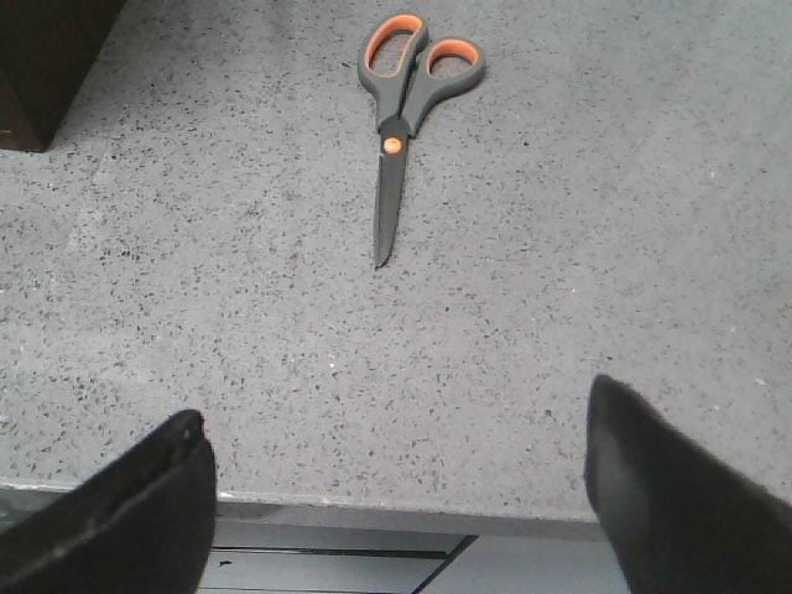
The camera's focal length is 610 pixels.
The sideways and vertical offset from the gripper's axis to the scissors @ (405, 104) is 0.3 centimeters right and 4.2 centimeters up.
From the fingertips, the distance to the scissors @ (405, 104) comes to 28.8 centimeters.
